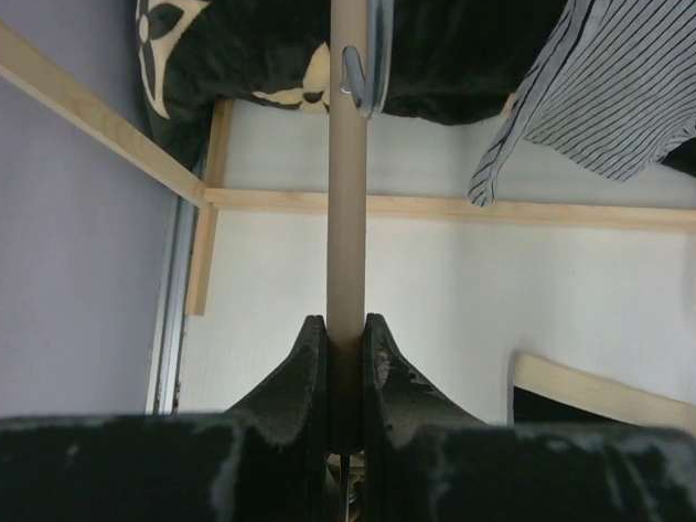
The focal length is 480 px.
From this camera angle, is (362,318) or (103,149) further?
(103,149)

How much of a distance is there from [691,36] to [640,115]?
0.06m

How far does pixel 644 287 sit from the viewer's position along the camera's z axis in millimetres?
504

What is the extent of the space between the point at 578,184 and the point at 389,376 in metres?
0.52

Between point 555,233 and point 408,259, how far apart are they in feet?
0.54

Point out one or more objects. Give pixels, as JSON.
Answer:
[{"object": "hanger", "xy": [346, 193]}]

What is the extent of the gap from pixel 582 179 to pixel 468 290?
0.595 ft

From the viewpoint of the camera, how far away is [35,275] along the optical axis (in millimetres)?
417

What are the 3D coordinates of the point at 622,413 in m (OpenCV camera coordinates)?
(0.283, 0.157, 0.484)

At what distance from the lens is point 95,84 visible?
485mm

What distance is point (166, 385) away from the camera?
563 millimetres

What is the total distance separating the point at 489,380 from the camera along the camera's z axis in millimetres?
509

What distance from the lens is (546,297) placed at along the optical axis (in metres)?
0.52

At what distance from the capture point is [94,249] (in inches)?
19.28

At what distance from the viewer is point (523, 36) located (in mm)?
433

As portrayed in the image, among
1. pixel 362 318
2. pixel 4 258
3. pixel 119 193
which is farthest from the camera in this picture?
pixel 119 193

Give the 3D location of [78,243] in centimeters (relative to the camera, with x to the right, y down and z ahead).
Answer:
(-26.4, -1.7, 46.8)

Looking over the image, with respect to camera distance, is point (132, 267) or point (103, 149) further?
point (132, 267)
